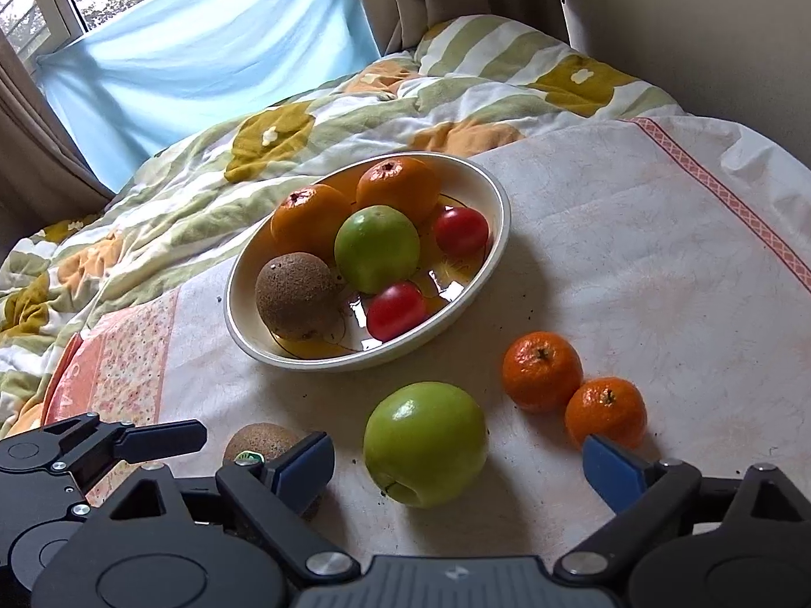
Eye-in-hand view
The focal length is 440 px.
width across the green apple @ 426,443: 52 mm
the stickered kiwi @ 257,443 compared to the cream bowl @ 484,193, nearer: the stickered kiwi
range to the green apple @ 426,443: 166 mm
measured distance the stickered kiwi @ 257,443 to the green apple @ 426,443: 88 mm
